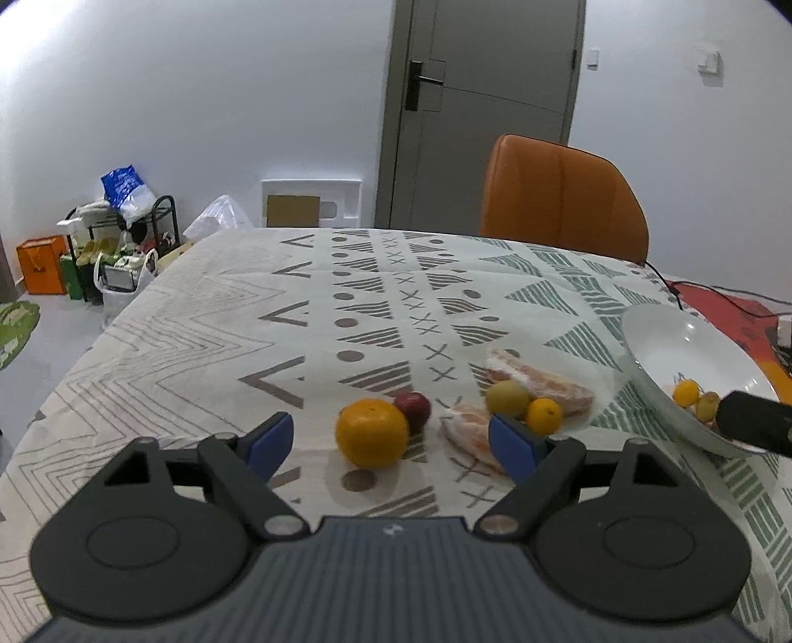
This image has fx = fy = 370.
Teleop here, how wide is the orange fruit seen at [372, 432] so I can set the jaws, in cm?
The width across the orange fruit seen at [372, 432] works out to 4 cm.
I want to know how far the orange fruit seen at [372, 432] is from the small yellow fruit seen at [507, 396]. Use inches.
The vector from the orange fruit seen at [372, 432] to the small yellow fruit seen at [507, 396] has a length of 4 in.
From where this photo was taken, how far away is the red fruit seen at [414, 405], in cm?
Seen from the camera, the red fruit seen at [414, 405] lies at a depth of 21 cm.
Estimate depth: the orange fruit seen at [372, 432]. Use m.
The range from the camera to the orange fruit seen at [372, 432] is 0.18 m.
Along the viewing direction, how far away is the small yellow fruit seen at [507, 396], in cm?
Measured from the camera, the small yellow fruit seen at [507, 396] is 22 cm away.
